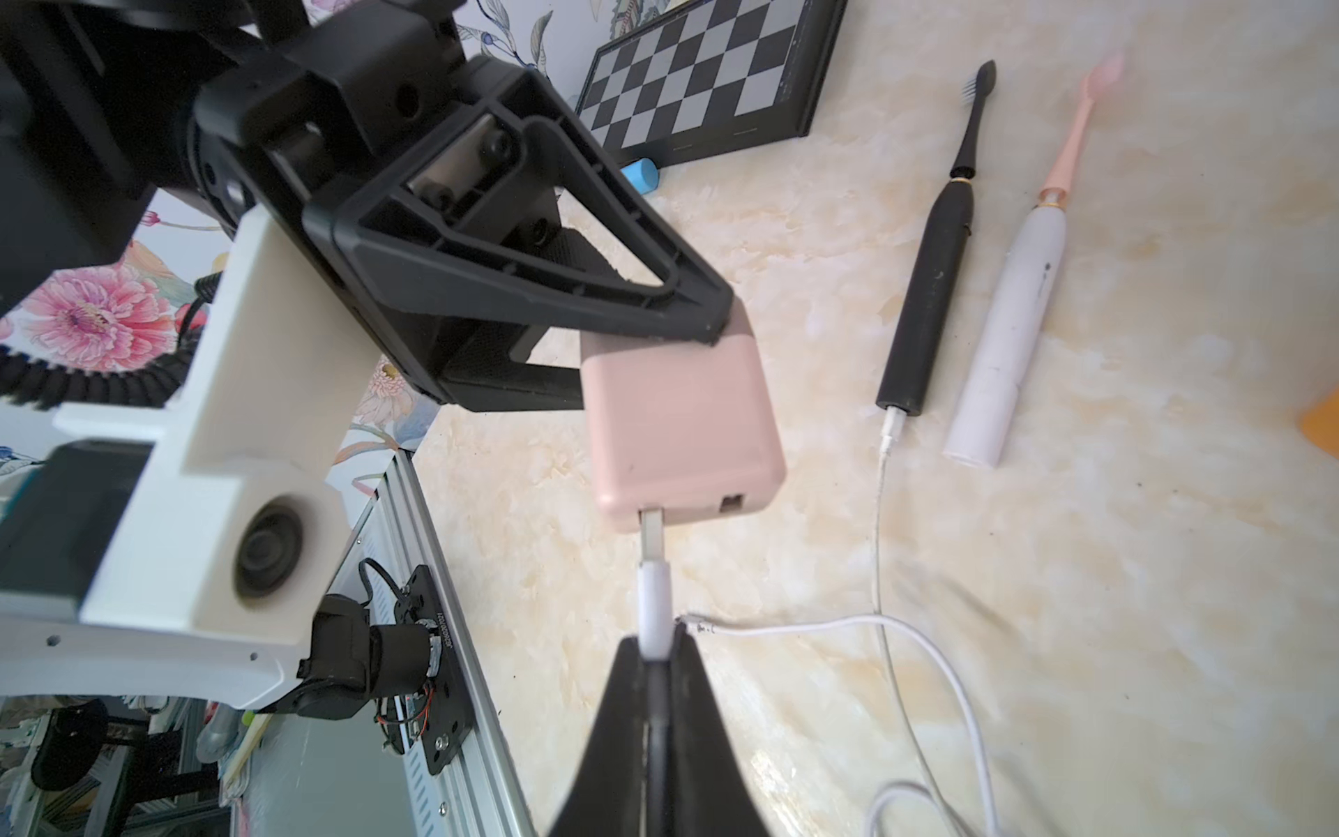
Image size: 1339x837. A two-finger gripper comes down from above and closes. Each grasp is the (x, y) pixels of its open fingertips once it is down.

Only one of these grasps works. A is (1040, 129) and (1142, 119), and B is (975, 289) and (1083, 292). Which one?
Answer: B

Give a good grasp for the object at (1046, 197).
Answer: [[981, 278], [1082, 283]]

